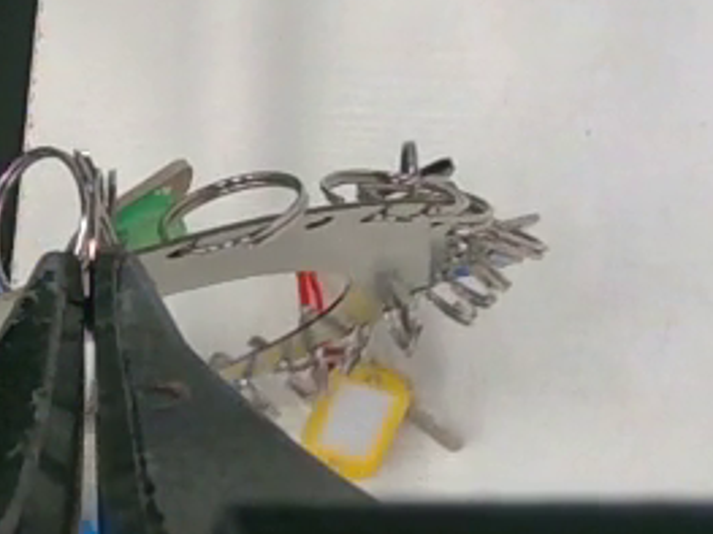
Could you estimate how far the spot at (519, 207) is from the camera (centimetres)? 36.0
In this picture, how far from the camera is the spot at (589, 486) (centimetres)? 34.4
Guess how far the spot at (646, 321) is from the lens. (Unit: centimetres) 35.4
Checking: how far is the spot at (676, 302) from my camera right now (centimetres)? 35.6
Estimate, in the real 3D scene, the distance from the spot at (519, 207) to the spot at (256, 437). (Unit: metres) 0.276
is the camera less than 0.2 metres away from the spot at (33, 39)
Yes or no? No.
